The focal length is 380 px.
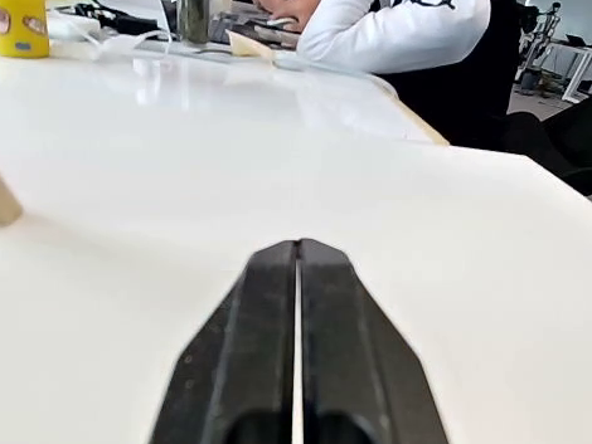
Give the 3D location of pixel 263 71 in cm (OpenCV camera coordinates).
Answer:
(-5.5, -25.5, 65.7)

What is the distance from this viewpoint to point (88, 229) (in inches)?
7.80

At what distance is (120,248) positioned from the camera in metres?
0.190

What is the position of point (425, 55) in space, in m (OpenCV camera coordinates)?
(0.240, -0.309, 0.734)

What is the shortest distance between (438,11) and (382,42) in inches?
4.43

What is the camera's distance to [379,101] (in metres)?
0.597

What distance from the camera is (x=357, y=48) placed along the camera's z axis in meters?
0.711

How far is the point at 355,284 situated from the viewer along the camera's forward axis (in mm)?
73

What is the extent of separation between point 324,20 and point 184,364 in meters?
0.777

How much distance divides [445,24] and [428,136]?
362 millimetres

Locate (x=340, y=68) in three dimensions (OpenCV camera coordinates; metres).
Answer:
(0.083, -0.287, 0.730)

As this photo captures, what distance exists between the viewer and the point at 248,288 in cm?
7.1

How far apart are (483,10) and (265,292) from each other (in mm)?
828

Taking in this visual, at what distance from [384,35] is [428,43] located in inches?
3.29

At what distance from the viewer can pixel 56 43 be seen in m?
0.558

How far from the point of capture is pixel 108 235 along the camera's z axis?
0.647 feet

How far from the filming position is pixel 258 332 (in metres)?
0.062

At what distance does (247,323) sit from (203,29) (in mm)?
808
